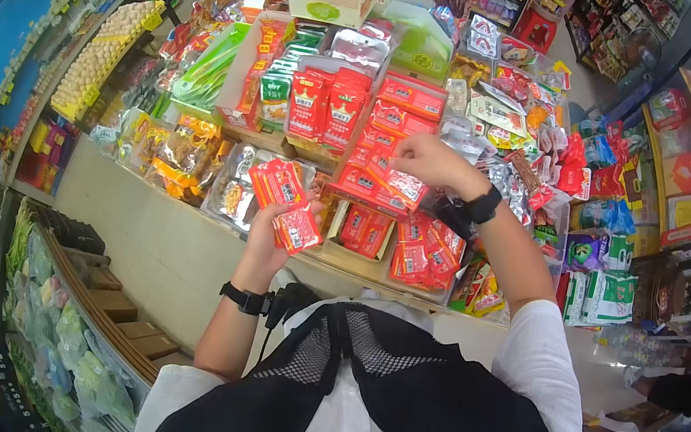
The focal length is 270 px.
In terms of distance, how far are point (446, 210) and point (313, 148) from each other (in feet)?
0.989

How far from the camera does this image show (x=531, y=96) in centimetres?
66.8

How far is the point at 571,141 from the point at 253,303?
3.022 ft

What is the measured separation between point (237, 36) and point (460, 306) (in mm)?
923

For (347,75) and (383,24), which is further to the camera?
(383,24)

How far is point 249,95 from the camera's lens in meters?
0.582

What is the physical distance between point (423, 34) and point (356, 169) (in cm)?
35.1

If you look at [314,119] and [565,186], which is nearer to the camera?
[314,119]

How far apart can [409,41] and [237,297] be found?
2.059 ft

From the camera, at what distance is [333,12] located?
16.97 inches

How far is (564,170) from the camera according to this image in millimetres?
580

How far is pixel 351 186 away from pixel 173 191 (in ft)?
1.478

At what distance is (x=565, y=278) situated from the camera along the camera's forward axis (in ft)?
3.883

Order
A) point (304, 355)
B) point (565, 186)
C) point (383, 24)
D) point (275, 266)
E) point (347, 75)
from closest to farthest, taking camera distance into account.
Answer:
1. point (304, 355)
2. point (275, 266)
3. point (347, 75)
4. point (383, 24)
5. point (565, 186)

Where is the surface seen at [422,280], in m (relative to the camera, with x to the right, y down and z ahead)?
(0.170, 0.144, 0.574)

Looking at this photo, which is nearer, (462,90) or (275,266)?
(275,266)

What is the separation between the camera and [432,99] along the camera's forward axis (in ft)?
1.747

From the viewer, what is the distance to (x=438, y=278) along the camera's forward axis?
1.861 feet

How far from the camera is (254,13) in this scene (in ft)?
1.793

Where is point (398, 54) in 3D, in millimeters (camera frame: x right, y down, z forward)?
(132, -398, 579)

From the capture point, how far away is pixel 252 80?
567 mm

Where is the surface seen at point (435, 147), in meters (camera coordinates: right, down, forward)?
(0.127, -0.095, 0.356)

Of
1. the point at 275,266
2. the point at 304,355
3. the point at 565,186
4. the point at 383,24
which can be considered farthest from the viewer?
the point at 565,186
